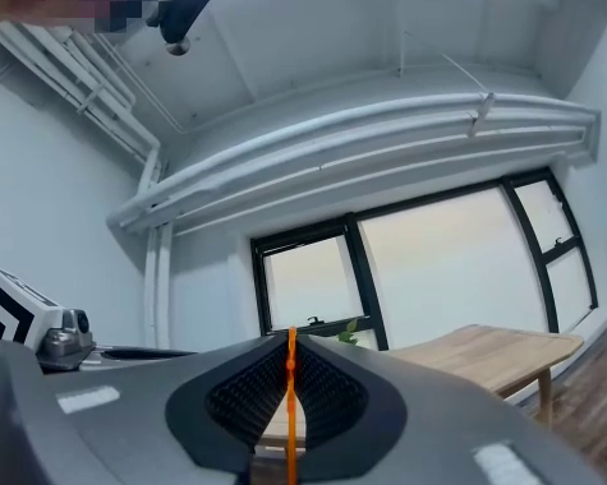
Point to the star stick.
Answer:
[291,433]

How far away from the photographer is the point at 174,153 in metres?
1.908

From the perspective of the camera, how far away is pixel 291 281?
1570mm

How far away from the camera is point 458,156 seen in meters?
1.217

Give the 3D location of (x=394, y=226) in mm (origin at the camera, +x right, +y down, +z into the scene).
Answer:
(744, -132, 1502)

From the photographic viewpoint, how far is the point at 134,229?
1.419 meters

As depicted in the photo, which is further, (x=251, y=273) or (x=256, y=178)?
(x=251, y=273)

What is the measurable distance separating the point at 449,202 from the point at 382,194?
684 mm

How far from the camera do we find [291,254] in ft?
5.369

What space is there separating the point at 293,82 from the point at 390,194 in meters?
1.502

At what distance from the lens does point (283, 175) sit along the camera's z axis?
48.72 inches

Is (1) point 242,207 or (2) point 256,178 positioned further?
(1) point 242,207

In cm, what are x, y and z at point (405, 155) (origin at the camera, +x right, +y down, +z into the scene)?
(76.8, -65.8, 128.9)

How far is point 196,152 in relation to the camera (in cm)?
178.7

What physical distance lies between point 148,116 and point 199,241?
156.3 centimetres

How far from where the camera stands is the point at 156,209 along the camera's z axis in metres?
1.332

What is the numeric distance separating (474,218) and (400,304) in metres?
0.992

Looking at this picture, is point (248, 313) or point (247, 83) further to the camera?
point (247, 83)
